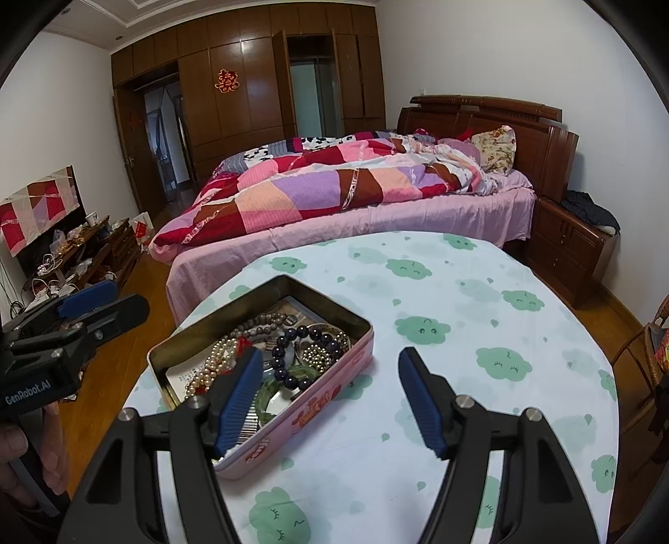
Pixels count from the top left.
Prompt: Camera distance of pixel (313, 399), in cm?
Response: About 19.8 centimetres.

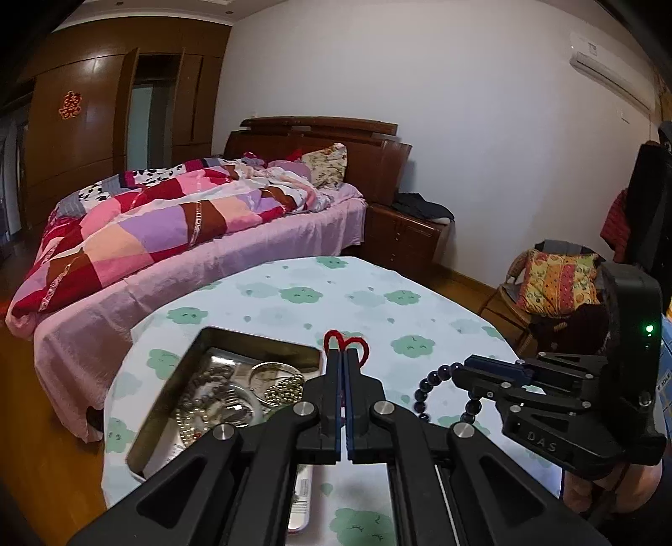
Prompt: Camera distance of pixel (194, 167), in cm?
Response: About 176.5 centimetres.

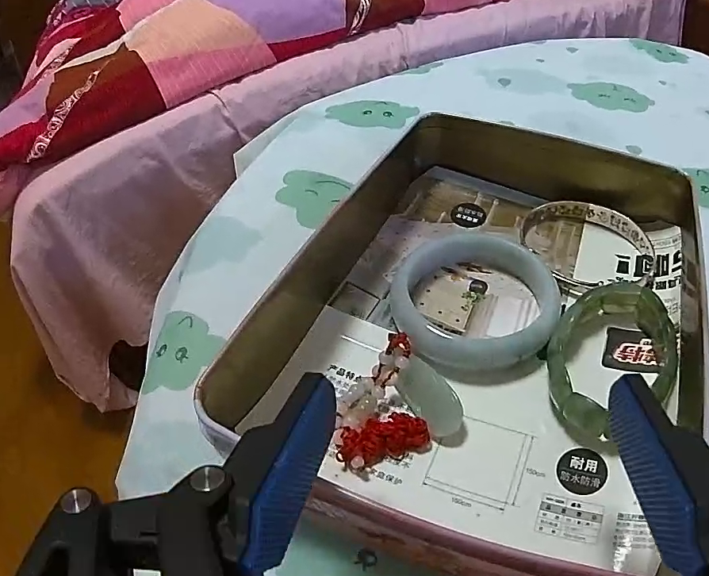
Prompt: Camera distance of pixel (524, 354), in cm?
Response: About 17.8 centimetres.

